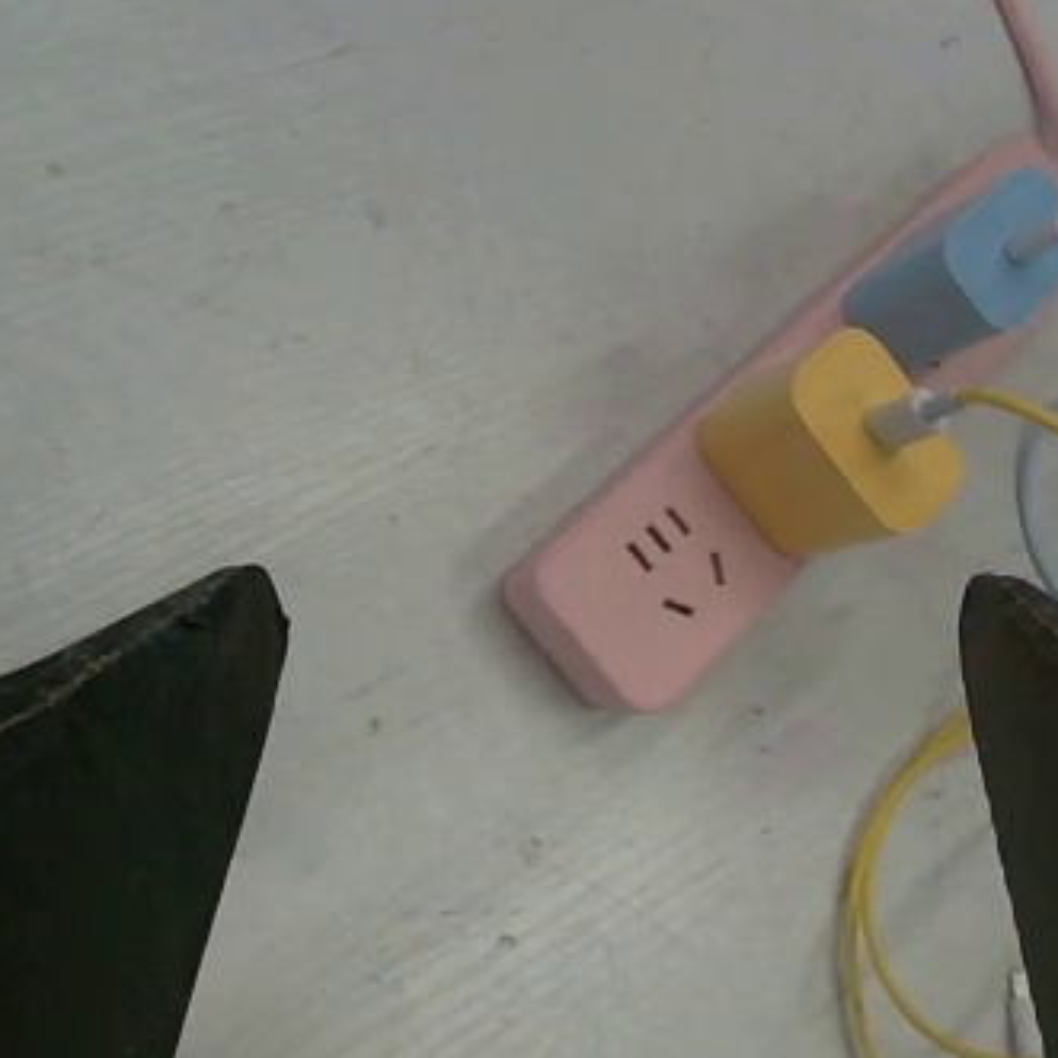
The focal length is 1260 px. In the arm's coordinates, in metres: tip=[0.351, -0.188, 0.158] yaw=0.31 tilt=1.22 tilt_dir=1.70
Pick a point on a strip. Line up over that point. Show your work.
Strip: pixel (656, 583)
Going straight down, the gripper lands at: (353, 709)
Offset right in the picture ~ 0.058 m
Offset up in the picture ~ 0.029 m
Picture right, in the arm's axes = (cos(yaw), sin(yaw)) = (cos(0.31), sin(0.31)) = (0.952, 0.305)
Picture up, in the arm's axes = (-sin(yaw), cos(yaw)) = (-0.305, 0.952)
Move = offset right * picture right + offset up * picture up = 0.058 * (0.952, 0.305) + 0.029 * (-0.305, 0.952) = (0.046, 0.045) m
Goal = tip + move = (0.351, -0.188) + (0.046, 0.045) = (0.397, -0.143) m
Distance to move = sqrt(0.046**2 + 0.045**2) = 0.064 m
Lined up before moving (within 0.02 m)? 0.064 >= 0.02, so no
